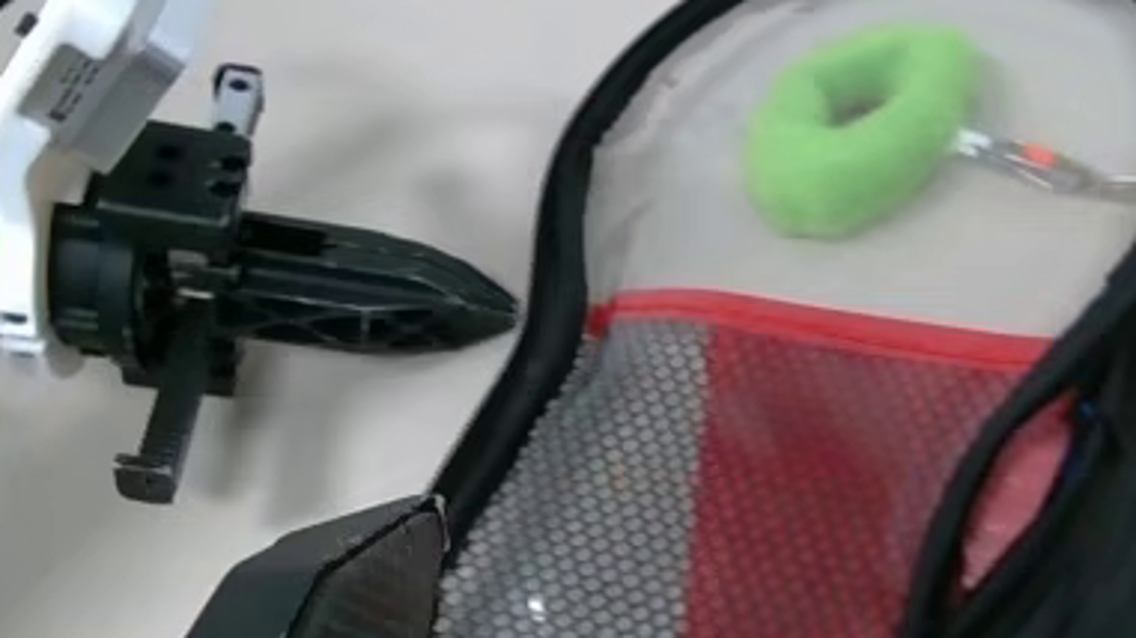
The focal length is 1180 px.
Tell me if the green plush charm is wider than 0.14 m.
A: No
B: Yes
A

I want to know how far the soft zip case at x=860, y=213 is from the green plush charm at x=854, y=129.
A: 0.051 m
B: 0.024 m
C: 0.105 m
B

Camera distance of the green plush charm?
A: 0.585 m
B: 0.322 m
B

